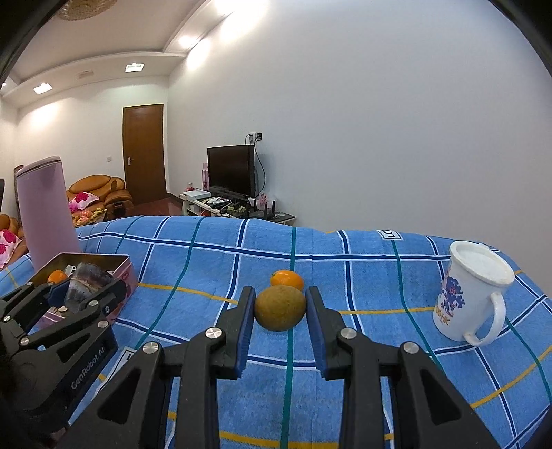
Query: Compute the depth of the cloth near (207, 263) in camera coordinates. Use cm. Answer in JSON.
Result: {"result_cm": 30}
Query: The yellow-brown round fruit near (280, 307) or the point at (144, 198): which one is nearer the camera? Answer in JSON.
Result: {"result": "yellow-brown round fruit near (280, 307)"}
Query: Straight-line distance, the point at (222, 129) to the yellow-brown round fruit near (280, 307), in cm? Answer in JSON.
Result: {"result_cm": 240}
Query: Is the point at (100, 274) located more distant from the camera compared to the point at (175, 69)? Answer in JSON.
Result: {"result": false}
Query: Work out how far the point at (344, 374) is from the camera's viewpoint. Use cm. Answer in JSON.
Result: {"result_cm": 6}
